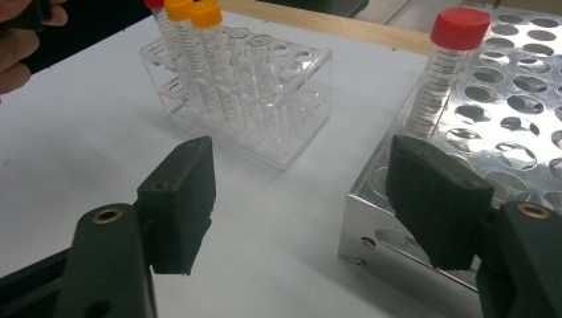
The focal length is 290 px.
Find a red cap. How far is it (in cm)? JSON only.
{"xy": [461, 24], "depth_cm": 11.8}
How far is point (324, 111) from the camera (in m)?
0.278
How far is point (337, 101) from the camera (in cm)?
30.2
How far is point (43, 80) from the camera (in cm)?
37.9
